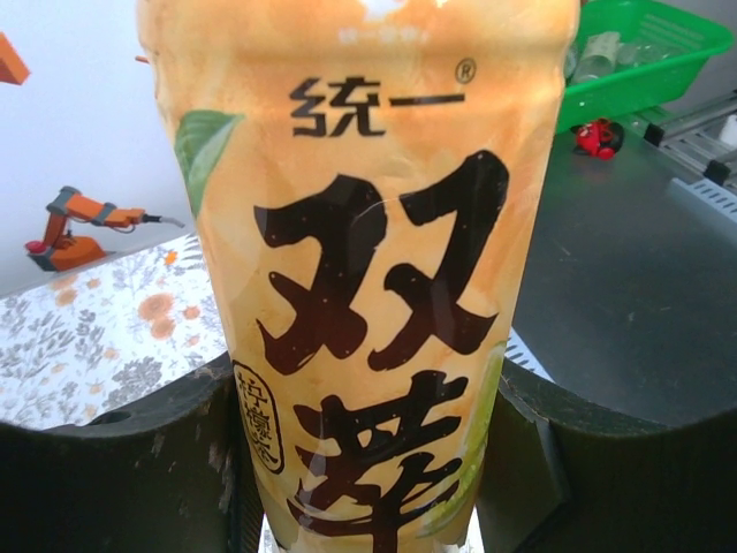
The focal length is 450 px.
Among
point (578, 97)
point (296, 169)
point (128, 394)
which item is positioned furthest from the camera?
point (578, 97)

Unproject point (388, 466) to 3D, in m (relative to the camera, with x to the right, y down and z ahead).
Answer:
(0.004, 0.033, 0.080)

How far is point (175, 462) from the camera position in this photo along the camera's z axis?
6.8 cm

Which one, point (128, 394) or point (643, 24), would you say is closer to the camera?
point (128, 394)

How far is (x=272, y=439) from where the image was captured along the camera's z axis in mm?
81

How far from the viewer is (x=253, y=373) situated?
0.246 ft

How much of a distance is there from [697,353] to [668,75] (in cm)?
46.1

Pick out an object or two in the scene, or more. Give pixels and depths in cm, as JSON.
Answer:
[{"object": "green basket", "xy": [679, 63], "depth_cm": 67.1}, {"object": "amber bottle", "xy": [369, 288], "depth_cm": 6.2}]

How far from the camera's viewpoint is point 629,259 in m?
0.544

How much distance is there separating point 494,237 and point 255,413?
5.2 centimetres

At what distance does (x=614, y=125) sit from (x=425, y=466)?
0.726 meters

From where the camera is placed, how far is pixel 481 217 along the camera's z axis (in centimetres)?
6.2

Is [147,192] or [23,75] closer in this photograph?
[23,75]

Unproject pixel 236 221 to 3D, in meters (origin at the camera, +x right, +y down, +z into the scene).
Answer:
(-0.017, -0.007, 0.060)

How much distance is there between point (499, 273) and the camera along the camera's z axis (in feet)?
0.226

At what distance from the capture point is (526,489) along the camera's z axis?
80 mm

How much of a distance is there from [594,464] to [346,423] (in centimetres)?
3.6

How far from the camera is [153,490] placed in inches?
2.44
